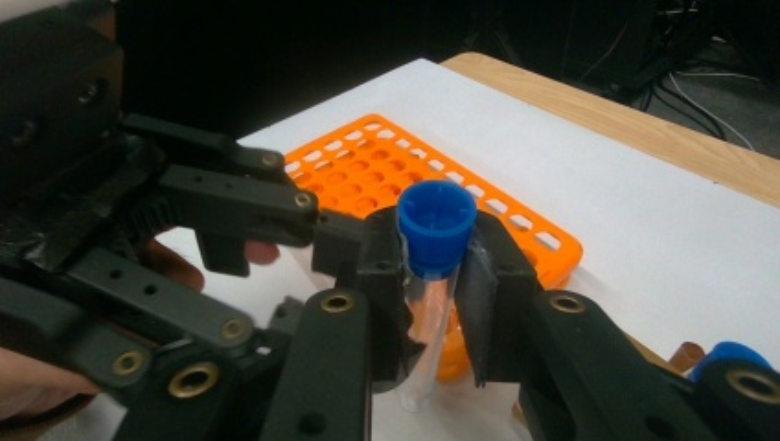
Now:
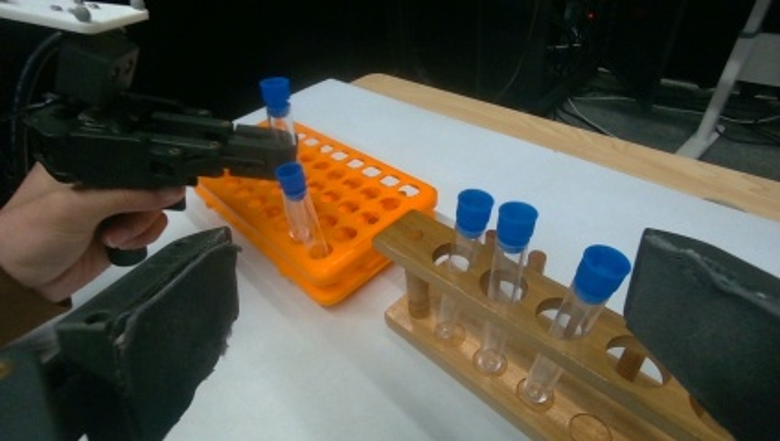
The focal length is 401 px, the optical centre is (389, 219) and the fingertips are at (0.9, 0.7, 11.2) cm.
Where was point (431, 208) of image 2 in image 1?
[576, 266]
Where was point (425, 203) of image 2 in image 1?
[570, 261]
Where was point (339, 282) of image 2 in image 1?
[460, 355]
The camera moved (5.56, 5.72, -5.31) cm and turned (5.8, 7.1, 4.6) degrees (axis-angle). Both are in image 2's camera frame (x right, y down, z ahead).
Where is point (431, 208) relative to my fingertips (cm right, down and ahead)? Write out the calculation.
Same point in image 1: (576, 266)
Lens distortion: small
Corrected for the turn = (576, 266) rotated by (-5.8, -7.1, -4.6) degrees = (525, 292)
Shift in x = 525 − 431 = 94 px
Pixels from centre = 525 − 389 = 136 px
Depth = (focal length × move right − pixels from centre × move ahead) ÷ shift = (401 × 5.56 − 136 × (-5.31)) ÷ 94 = (2229.56 − (-722.16)) ÷ 94 = 2951.72 ÷ 94 = 31.4 cm
Right of the camera = (x − centre x) × depth ÷ focal length = (431 − 389) × 31.4 ÷ 401 = 3.3 cm
Down from the camera = (y − centre y) × depth ÷ focal length = (208 − 219) × 31.4 ÷ 401 = -0.9 cm
Offset = (right, down, depth) − fingertips = (3.3, -0.9, 31.4) − (0.9, 0.7, 11.2) = (2.4, -1.6, 20.2) cm
If I closed now, would that point be between the fingertips? no
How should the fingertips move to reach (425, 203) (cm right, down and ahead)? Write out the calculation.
Same point in image 1: (570, 261)
Lens distortion: small
Corrected for the turn = (570, 261) rotated by (-5.8, -7.1, -4.6) degrees = (519, 287)
Shift in x = 519 − 425 = 94 px
Pixels from centre = 519 − 389 = 130 px
Depth = (focal length × move right − pixels from centre × move ahead) ÷ shift = (401 × 5.56 − 130 × (-5.31)) ÷ 94 = (2229.56 − (-690.3)) ÷ 94 = 2919.86 ÷ 94 = 31.1 cm
Right of the camera = (x − centre x) × depth ÷ focal length = (425 − 389) × 31.1 ÷ 401 = 2.8 cm
Down from the camera = (y − centre y) × depth ÷ focal length = (203 − 219) × 31.1 ÷ 401 = -1.2 cm
Offset = (right, down, depth) − fingertips = (2.8, -1.2, 31.1) − (0.9, 0.7, 11.2) = (1.9, -1.9, 19.9) cm
If I closed now, would that point be between the fingertips? no
